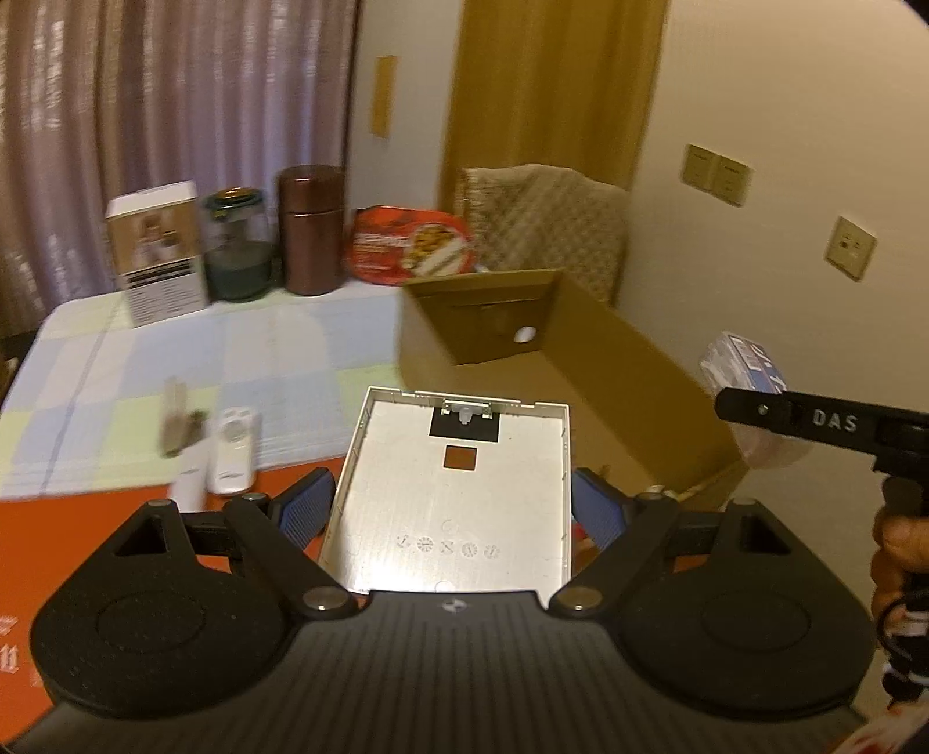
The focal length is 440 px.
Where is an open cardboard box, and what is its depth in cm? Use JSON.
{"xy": [609, 372], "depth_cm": 48.2}
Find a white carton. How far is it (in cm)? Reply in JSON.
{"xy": [157, 250], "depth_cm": 49.7}
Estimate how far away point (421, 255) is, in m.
0.691
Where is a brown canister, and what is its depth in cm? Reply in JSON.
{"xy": [310, 229], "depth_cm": 60.7}
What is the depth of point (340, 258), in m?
0.678
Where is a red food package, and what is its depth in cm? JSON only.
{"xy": [412, 244], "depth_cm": 68.4}
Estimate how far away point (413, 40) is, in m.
0.752
